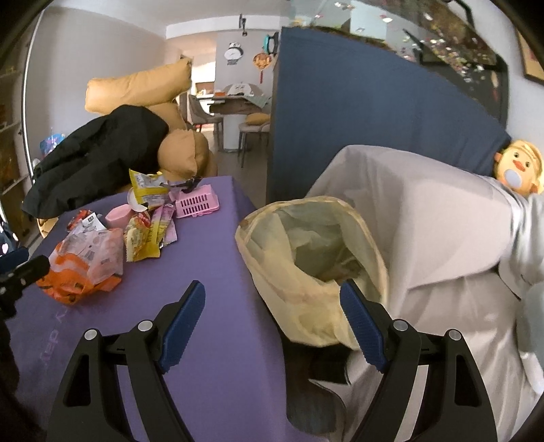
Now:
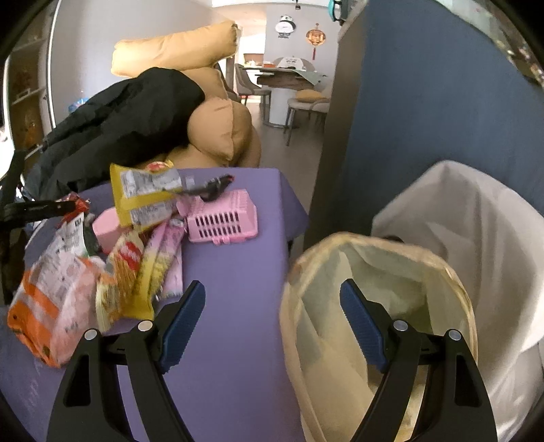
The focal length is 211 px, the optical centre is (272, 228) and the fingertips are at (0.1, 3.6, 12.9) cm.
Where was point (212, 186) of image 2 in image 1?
[189, 182]
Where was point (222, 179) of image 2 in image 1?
[195, 178]
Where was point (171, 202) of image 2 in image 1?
[163, 195]
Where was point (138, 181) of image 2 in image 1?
[145, 180]
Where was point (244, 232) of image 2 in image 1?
[211, 207]
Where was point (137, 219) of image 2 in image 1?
[147, 201]
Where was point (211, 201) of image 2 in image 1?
[189, 193]
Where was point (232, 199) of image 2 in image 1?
[202, 190]
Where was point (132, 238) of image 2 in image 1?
[144, 212]
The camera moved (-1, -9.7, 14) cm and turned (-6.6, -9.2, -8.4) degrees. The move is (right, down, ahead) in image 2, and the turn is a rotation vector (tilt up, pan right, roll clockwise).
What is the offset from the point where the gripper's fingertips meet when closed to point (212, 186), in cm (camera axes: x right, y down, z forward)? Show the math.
In image 1: (189, 182)
Lens distortion: too large to triangulate
Estimated depth ≈ 23.3 cm
Right of the camera ≈ -6.9 cm
Down from the camera ≈ -4.9 cm
From the fingertips = (right, down, depth) − fingertips = (-6.9, -4.9, 23.3) − (0.1, 3.6, 12.9) = (-7.0, -8.5, 10.4) cm
Would the fingertips close on that exact spot? no
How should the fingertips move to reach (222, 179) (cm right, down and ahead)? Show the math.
In image 1: (195, 178)
Lens distortion: too large to triangulate
Estimated depth ≈ 23.9 cm
Right of the camera ≈ -5.9 cm
Down from the camera ≈ -5.8 cm
From the fingertips = (right, down, depth) − fingertips = (-5.9, -5.8, 23.9) − (0.1, 3.6, 12.9) = (-6.0, -9.4, 11.0) cm
Would the fingertips close on that exact spot? no
